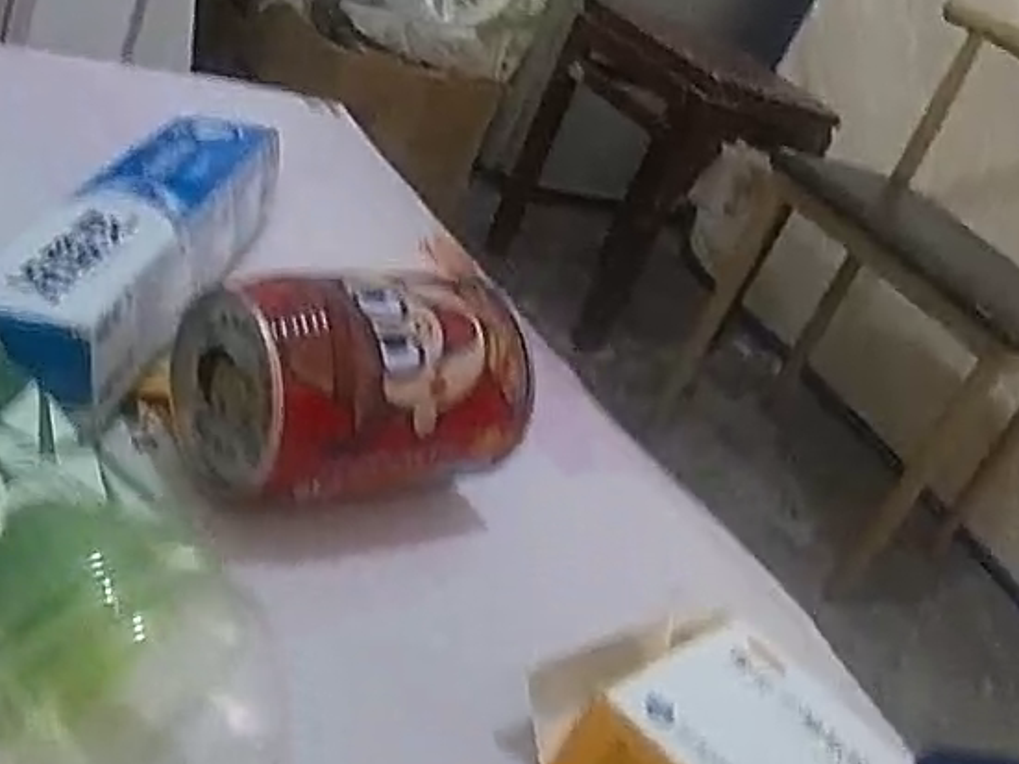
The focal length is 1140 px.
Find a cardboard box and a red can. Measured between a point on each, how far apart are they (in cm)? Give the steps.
Cardboard box: pixel (664, 731), depth: about 26.2 cm
Red can: pixel (315, 389), depth: about 29.2 cm
Gap across the image: about 11.9 cm
Depth gap = 29.2 - 26.2 = 3.0 cm
Total distance = sqrt(gap across the image^2 + depth gap^2) = sqrt(11.9^2 + 3.0^2) = 12.3 cm
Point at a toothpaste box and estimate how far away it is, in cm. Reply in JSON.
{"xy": [87, 296], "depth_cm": 31.5}
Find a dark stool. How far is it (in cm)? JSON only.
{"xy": [694, 87], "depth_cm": 138.5}
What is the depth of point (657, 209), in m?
1.507
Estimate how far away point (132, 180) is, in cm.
39.2
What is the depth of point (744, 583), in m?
0.387
